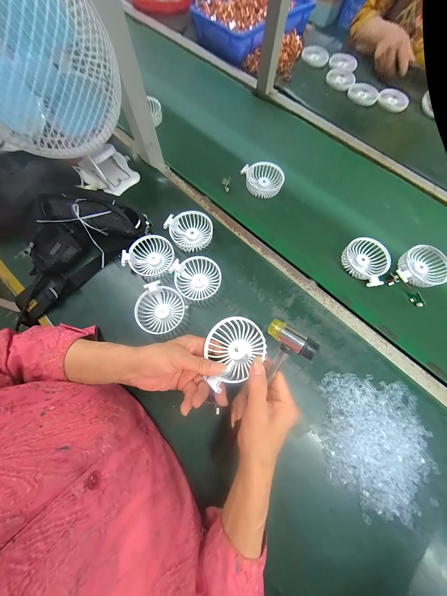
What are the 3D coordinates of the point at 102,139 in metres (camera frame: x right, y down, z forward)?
(-0.221, -0.290, 0.354)

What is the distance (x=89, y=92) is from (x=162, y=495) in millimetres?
542

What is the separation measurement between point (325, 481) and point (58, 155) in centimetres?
71.3

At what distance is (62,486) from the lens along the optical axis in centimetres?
17.3

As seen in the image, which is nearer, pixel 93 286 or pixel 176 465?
pixel 176 465

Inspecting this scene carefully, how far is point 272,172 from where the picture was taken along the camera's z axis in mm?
469

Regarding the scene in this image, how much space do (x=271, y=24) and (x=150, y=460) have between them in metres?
0.913

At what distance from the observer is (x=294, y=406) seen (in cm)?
22.6

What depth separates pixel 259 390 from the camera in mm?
221

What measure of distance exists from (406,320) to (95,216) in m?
0.642

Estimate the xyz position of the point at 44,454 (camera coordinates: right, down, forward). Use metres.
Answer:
(-0.170, 0.148, 0.183)

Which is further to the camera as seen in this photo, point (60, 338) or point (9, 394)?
point (60, 338)

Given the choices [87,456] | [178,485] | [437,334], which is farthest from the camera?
[437,334]

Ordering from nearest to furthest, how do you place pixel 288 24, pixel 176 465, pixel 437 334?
1. pixel 176 465
2. pixel 437 334
3. pixel 288 24

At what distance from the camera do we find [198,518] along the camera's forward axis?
10.21 inches

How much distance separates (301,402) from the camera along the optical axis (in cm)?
34.7

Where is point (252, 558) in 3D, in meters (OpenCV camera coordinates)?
(0.031, 0.276, 0.205)

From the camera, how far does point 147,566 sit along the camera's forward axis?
17.8 centimetres

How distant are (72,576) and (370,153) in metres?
0.868

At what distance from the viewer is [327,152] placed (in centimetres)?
52.0

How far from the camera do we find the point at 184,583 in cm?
19.4

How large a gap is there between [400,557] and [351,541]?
0.069 m

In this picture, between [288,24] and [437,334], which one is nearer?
[437,334]
